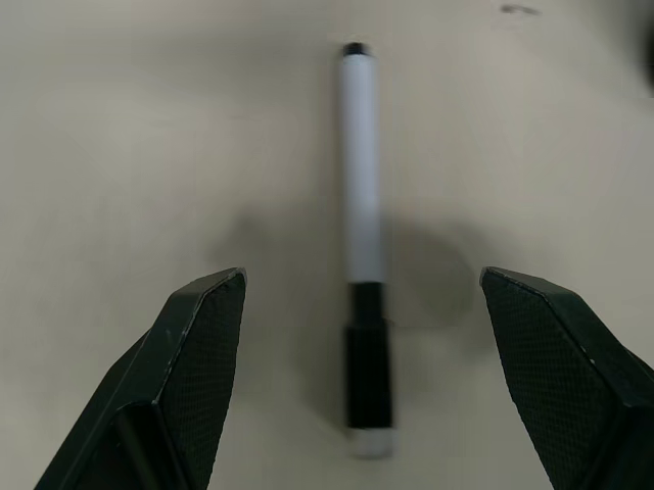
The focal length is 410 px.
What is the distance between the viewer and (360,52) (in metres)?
0.123

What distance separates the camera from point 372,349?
0.350 feet

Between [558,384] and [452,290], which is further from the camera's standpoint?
[452,290]

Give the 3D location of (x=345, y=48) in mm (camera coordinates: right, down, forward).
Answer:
(5, -62, 124)

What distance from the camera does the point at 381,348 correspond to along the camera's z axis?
4.22 inches

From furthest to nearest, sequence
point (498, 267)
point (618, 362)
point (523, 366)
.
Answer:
point (498, 267) > point (523, 366) > point (618, 362)

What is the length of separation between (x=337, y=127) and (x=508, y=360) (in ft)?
0.258

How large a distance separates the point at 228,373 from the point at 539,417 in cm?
6.3

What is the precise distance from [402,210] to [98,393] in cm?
8.6

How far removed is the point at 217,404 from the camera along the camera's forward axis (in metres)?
0.078

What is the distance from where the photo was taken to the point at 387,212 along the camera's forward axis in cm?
11.6

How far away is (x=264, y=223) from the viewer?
11.7cm

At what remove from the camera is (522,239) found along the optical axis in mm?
113

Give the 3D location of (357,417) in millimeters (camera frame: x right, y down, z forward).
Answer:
(7, 43, 102)

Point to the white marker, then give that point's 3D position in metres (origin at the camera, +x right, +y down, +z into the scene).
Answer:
(363, 246), at (0.010, 0.000, 0.115)

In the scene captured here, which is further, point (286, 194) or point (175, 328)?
point (286, 194)

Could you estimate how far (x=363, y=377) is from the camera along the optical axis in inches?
4.12

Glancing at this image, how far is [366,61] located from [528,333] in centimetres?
9.0
